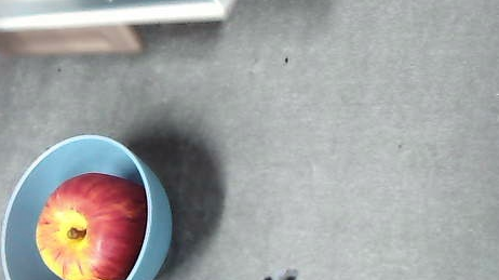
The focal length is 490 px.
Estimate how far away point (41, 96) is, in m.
0.44
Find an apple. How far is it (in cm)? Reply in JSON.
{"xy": [93, 218], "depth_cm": 29.6}
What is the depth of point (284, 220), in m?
0.32
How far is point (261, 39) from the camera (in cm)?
35.8
